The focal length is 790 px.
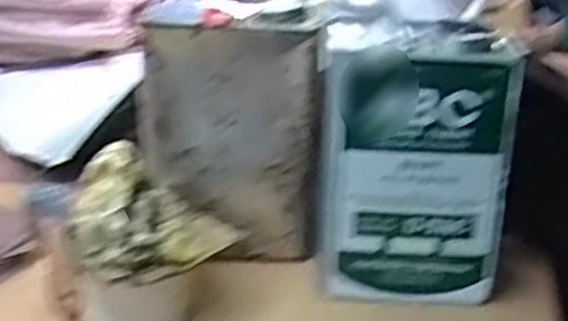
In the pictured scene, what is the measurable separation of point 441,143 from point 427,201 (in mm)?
53

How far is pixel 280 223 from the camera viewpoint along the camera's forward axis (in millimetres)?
731

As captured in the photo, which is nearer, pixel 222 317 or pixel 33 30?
pixel 222 317

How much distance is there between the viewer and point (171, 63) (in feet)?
2.234

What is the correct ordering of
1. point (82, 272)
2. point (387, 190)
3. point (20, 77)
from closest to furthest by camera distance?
point (82, 272), point (387, 190), point (20, 77)

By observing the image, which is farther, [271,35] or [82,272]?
[271,35]

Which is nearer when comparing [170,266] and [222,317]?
[170,266]

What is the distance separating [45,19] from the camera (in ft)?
3.611

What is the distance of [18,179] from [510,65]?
534 millimetres

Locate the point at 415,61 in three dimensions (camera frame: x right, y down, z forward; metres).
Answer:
(0.103, -0.077, 0.618)

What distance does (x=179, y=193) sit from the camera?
71.0cm

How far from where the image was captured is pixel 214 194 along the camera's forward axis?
2.343 feet

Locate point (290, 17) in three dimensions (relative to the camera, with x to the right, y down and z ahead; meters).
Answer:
(0.006, -0.128, 0.712)

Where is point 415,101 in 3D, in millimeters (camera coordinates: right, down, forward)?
(104, -46, 628)

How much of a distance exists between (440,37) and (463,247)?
18.0cm

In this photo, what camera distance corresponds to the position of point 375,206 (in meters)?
0.666

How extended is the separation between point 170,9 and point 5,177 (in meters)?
0.286

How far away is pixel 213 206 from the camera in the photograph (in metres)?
0.724

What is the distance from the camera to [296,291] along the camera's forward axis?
2.398 ft

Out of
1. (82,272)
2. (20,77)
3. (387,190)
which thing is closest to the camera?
(82,272)

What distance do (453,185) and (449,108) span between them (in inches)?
2.58

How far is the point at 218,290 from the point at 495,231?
0.253 m

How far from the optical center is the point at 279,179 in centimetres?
71.9
